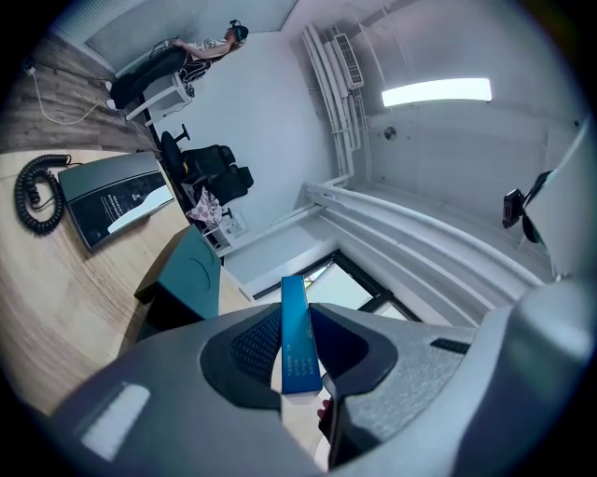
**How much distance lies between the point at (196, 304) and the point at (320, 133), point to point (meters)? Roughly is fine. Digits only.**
3.0

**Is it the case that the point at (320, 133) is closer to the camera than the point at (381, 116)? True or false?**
false

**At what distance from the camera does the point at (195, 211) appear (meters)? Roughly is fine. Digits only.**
1.5

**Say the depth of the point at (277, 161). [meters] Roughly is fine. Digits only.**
2.2

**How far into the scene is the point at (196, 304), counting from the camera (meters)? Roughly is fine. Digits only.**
0.2

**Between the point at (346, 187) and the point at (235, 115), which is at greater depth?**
point at (346, 187)

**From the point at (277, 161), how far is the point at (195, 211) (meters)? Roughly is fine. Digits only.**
1.5

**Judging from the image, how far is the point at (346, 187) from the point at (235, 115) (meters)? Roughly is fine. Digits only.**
2.3

